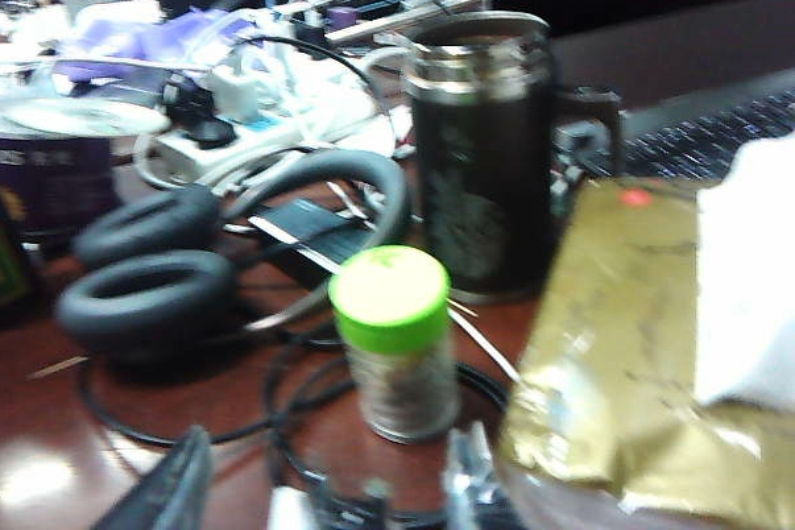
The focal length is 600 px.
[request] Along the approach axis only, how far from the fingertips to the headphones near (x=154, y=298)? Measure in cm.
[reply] Roughly 19.2 centimeters
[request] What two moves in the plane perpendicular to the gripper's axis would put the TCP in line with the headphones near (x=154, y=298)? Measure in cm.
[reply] 11.1 centimeters to the left, 8.9 centimeters down
